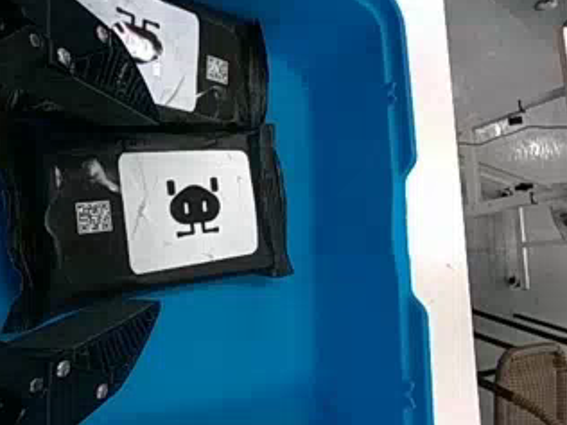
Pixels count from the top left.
Point to a pig emblem, then give the depth in cm. Write "None" for anything that's not in the picture.
=> (192, 207), 20 cm
i need the depth for the point at (440, 400)
Measure in cm. Roughly is fine.
=> 34 cm
What is the depth value of the point at (560, 149) (cm)? Roughly is fine.
=> 271 cm
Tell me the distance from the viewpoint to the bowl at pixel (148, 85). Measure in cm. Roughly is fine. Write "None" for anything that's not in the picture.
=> None
